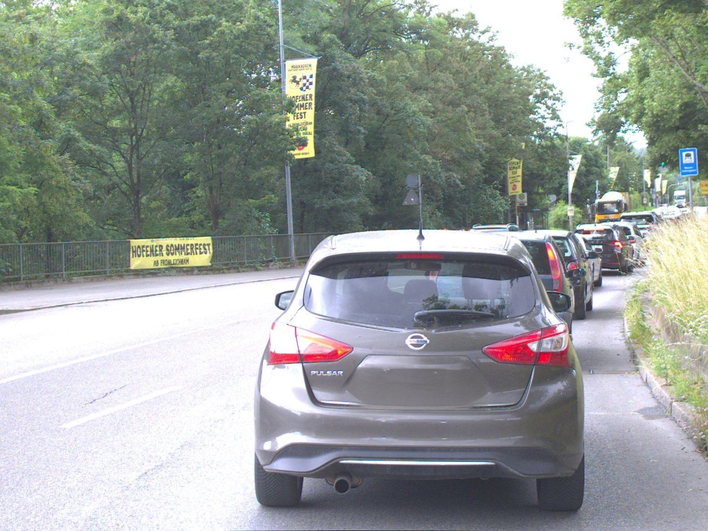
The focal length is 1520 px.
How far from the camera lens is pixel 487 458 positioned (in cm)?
746

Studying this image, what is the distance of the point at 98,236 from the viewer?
45.3m

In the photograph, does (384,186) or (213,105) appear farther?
(384,186)

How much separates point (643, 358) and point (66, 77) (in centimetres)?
3434

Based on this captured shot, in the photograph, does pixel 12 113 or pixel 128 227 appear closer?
pixel 12 113

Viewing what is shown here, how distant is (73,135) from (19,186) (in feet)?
16.6

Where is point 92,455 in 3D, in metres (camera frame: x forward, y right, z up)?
(10.25, -1.77, -1.28)

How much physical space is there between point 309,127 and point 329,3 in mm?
10809

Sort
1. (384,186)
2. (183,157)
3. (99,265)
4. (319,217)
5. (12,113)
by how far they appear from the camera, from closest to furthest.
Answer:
(12,113) → (99,265) → (183,157) → (319,217) → (384,186)

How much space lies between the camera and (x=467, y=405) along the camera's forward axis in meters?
7.61

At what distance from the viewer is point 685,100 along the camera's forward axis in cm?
5254

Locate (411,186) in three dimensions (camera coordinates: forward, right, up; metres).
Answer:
(74.17, 2.83, 3.84)

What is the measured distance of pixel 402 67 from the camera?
222ft

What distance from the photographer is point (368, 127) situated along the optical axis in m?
63.2

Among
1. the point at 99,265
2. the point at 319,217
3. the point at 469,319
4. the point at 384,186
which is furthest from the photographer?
the point at 384,186

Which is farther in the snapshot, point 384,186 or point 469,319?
point 384,186

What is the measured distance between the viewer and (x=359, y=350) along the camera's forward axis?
770cm

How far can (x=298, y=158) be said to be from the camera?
5229cm

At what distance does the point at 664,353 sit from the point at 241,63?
38.9 m

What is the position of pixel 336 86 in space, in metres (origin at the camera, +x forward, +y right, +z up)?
(61.49, -0.70, 7.22)

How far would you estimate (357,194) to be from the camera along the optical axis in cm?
6532

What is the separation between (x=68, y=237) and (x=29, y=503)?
42.1 meters

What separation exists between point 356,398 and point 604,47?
37782 mm
